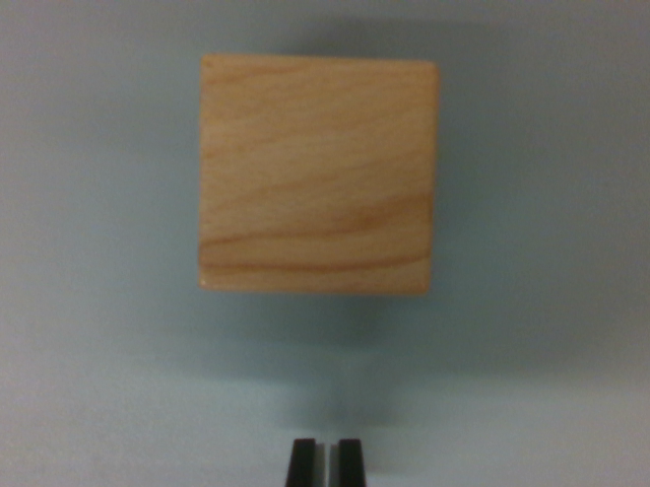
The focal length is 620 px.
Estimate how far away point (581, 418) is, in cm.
16.7
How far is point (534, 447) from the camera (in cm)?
16.7
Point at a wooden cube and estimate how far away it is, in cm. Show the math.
Position in the image: (319, 144)
Opposite edges: (313, 291), (320, 58)
Size in the image = sqrt((320 - 313)**2 + (291 - 58)**2) = 233 px
Actual size ~ 4.4 cm
Depth = focal length * actual size / size in the image = 620 * 4.4 / 233 = 11.7 cm
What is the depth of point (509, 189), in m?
0.159
